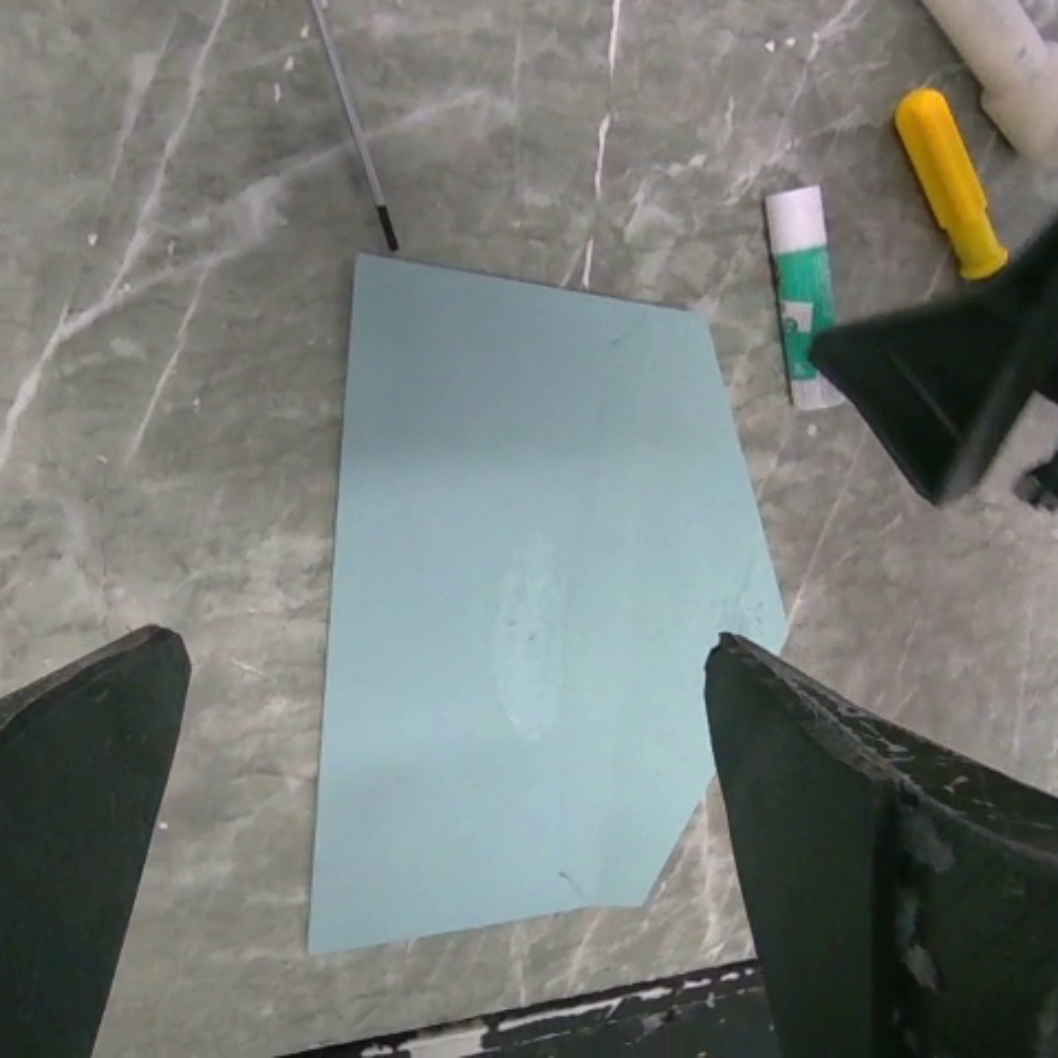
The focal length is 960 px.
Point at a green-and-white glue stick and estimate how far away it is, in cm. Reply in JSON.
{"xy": [796, 221], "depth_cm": 34.6}
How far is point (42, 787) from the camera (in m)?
0.101
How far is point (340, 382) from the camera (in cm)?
28.7
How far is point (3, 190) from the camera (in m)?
0.239
